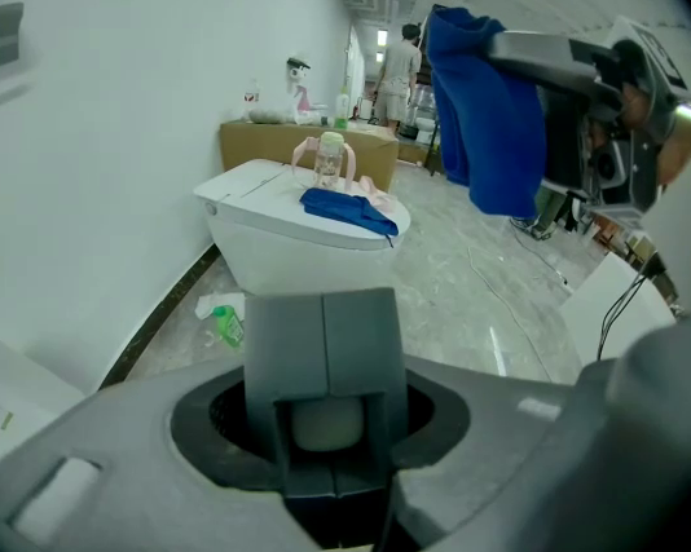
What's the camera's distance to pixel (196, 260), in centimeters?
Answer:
79.5
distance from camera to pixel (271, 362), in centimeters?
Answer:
7.2
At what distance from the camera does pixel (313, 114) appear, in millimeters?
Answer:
746
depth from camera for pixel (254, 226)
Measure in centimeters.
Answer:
49.8
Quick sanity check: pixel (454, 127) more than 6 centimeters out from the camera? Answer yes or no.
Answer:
yes
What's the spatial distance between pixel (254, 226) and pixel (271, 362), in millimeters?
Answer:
511
